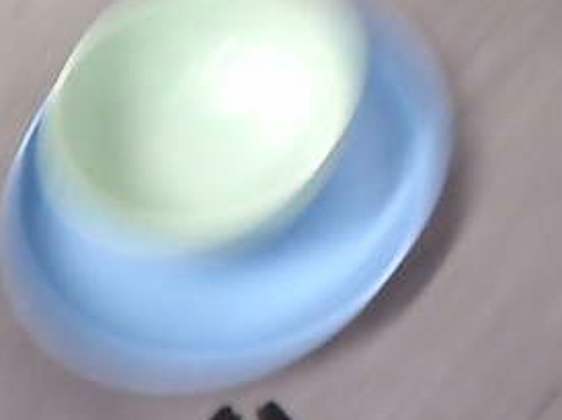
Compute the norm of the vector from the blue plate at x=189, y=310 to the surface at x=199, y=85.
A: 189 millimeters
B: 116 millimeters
B: 116 millimeters
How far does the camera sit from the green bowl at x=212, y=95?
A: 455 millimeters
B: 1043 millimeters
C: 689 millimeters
A: 455 millimeters
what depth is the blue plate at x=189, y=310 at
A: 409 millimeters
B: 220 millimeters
A: 409 millimeters
